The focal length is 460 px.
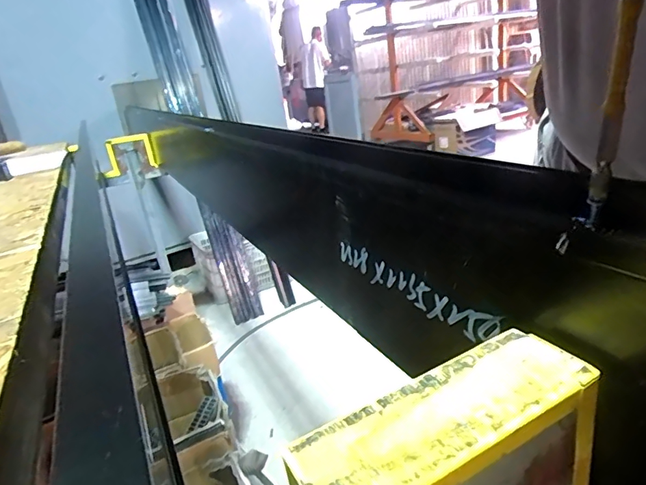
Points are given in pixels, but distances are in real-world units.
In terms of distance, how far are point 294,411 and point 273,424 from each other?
0.082 metres

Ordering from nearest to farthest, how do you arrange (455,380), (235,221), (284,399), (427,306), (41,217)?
(455,380), (427,306), (41,217), (284,399), (235,221)

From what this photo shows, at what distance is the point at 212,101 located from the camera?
2430 millimetres

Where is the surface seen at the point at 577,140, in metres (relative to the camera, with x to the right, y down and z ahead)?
(0.170, -0.069, 0.305)

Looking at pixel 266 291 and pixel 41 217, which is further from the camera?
pixel 266 291

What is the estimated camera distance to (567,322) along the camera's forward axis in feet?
0.712

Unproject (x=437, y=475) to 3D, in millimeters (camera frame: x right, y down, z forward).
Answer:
(38, 77, 151)

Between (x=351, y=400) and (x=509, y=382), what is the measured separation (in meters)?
1.347

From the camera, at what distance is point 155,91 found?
2.236 metres

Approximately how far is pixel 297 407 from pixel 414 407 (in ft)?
4.657

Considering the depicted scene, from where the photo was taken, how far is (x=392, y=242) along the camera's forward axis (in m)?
0.311

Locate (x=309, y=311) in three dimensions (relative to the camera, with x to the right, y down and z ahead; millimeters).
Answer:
(-61, 318, 2092)

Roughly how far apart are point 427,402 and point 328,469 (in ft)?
0.160

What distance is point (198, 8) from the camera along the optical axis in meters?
2.397

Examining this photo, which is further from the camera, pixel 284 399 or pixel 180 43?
pixel 180 43

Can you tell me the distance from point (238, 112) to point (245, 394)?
1.614m

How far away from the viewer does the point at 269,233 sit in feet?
6.127

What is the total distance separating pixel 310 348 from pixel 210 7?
1886 mm

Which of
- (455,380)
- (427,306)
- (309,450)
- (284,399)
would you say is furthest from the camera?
(284,399)

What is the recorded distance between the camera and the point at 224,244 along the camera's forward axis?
2165 millimetres

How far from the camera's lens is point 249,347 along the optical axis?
1.913 m

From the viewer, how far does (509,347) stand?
20.5 centimetres

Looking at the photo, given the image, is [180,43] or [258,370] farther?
[180,43]
